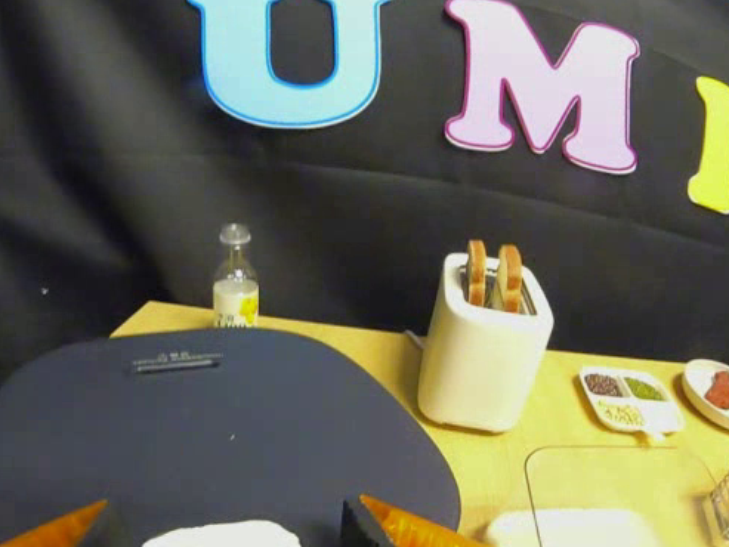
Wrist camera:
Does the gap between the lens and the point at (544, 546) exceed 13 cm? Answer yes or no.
Yes.
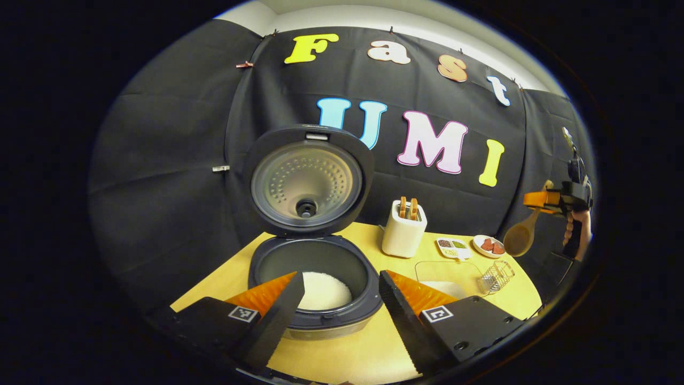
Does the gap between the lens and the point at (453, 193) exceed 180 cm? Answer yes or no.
No.
